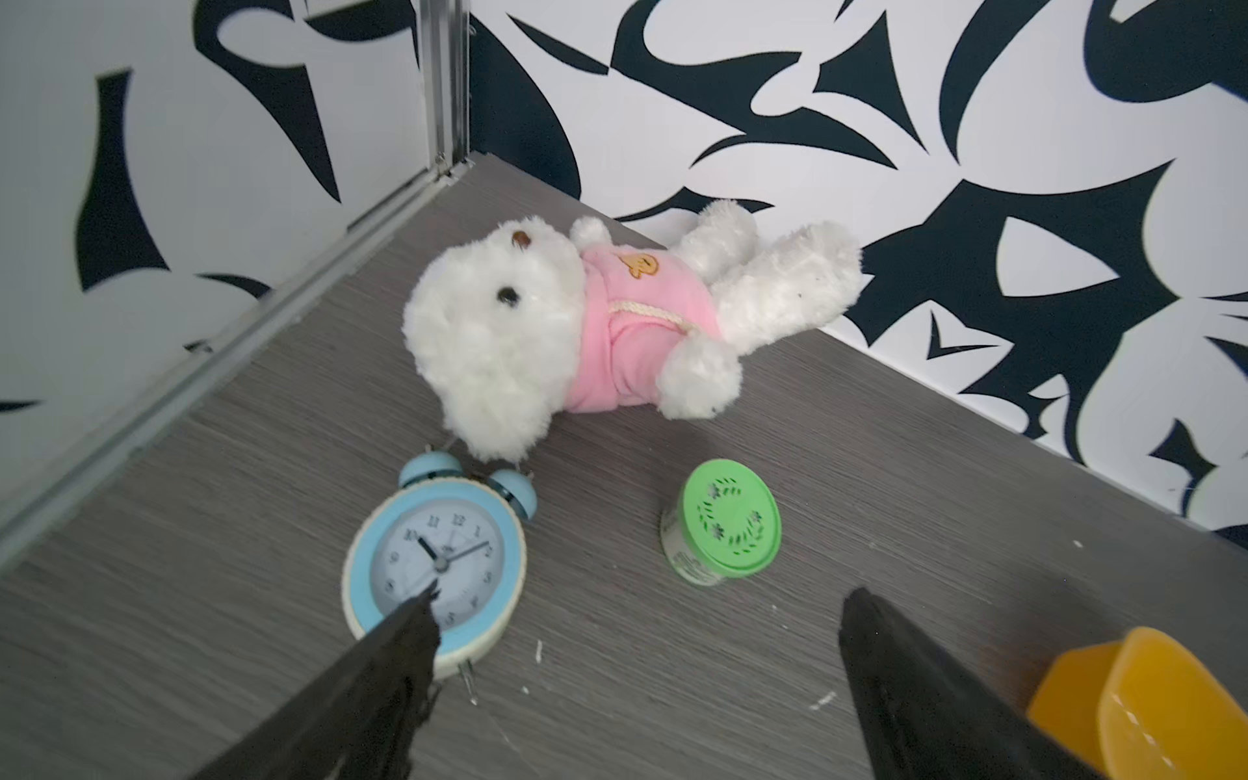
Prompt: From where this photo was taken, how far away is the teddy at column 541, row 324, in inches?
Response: 9.9 in

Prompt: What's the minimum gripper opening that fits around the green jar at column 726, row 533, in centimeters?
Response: 6.9 cm

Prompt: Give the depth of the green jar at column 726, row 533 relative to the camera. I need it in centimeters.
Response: 27.1 cm

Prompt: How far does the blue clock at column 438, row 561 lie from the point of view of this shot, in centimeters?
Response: 20.3 cm

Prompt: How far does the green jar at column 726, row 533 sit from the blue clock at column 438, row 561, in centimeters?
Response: 16.4 cm

